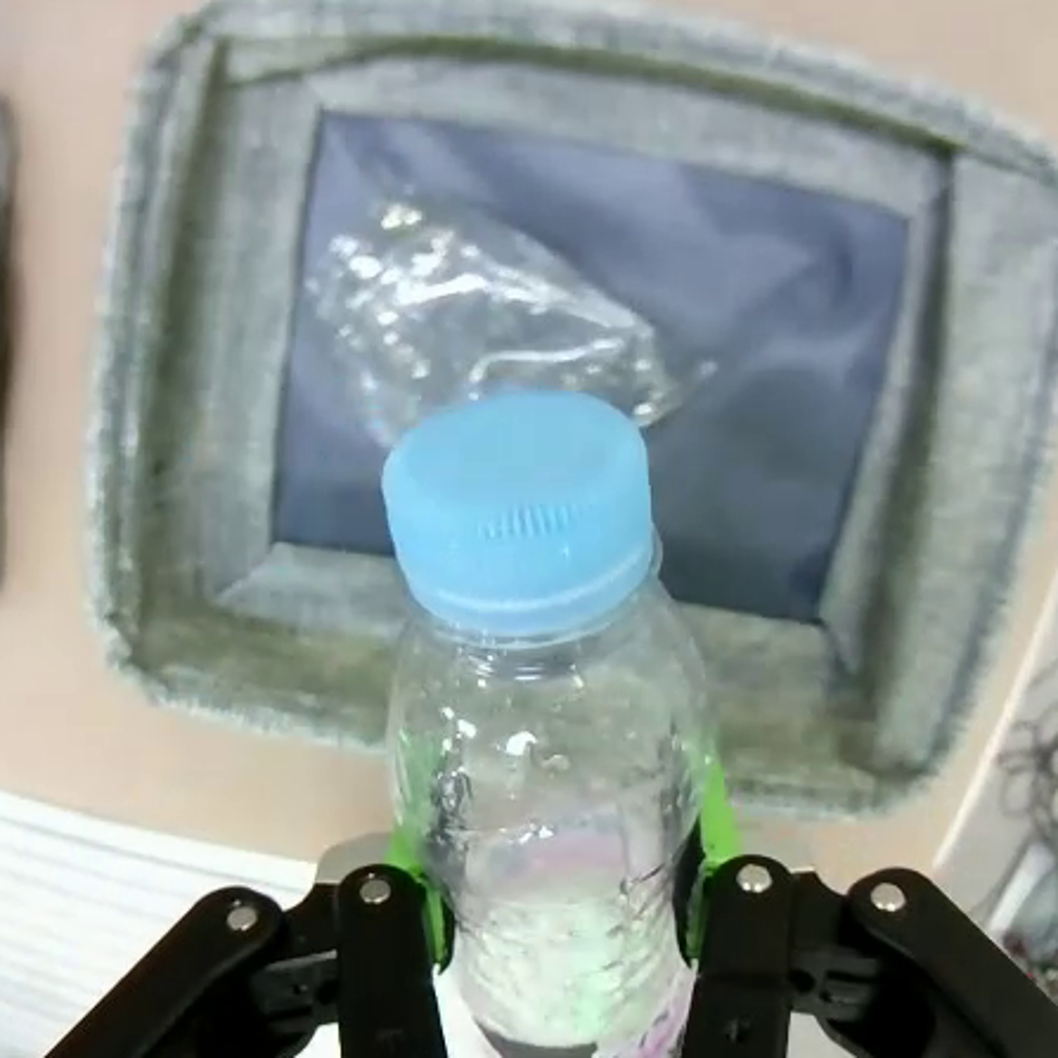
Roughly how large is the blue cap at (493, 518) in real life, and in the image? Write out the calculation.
Real span ≈ 3.0 cm
Opposite edges: (393, 537), (650, 491)
Span in pixels = sqrt((650 - 393)^2 + (537 - 491)^2) = 261 px
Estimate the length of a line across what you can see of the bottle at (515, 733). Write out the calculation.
Real span ≈ 4.3 cm
Opposite edges: (389, 746), (704, 716)
Span in pixels = sqrt((704 - 389)^2 + (746 - 716)^2) = 316 px
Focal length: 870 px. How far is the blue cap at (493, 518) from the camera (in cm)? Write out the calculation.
Depth = focal length * real span / span in pixels = 870 * 3.0 / 261 = 10.0 cm
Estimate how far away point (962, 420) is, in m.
0.244
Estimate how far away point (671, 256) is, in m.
0.278
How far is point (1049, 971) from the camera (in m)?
1.483
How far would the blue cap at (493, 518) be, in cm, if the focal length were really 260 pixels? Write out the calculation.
Depth = focal length * real span / span in pixels = 260 * 3.0 / 261 = 3.0 cm
